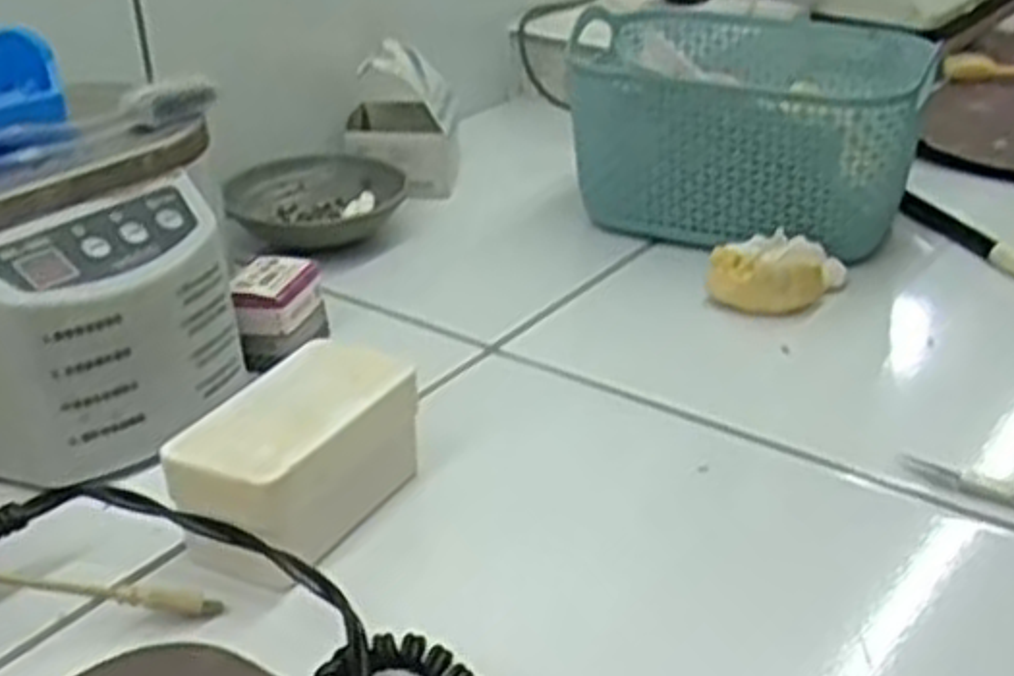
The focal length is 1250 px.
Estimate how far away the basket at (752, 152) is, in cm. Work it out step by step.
Edges: (567, 105), (919, 141)
True span ≈ 17.6 cm
Span in the image = √((919 - 567)² + (141 - 105)²) = 354 px
Distance = focal length × true span / span in the image = 1250 × 17.6 / 354 = 62.1 cm
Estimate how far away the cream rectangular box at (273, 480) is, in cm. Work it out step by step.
Edges: (185, 542), (416, 379)
True span ≈ 9.2 cm
Span in the image = √((416 - 185)² + (542 - 379)²) = 283 px
Distance = focal length × true span / span in the image = 1250 × 9.2 / 283 = 40.6 cm
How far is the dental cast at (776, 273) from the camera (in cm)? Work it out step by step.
Edges: (707, 295), (845, 266)
True span ≈ 6.3 cm
Span in the image = √((845 - 707)² + (295 - 266)²) = 141 px
Distance = focal length × true span / span in the image = 1250 × 6.3 / 141 = 55.9 cm
